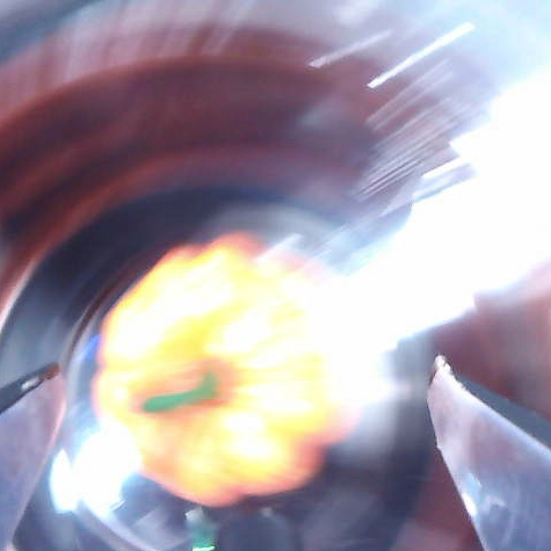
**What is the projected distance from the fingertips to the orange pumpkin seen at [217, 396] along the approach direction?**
About 0.5 inches.

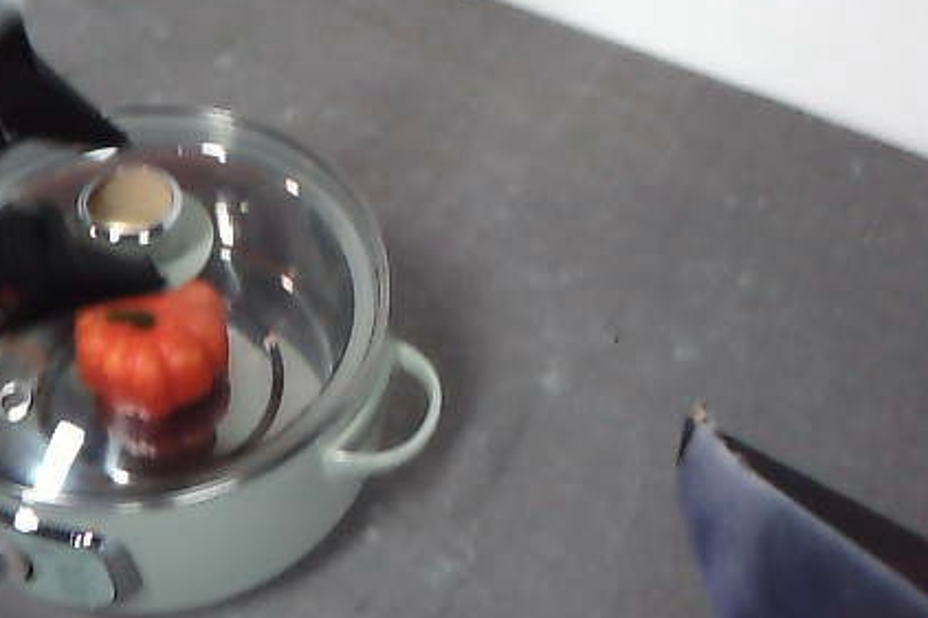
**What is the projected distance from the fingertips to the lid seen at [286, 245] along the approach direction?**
About 15.9 inches.

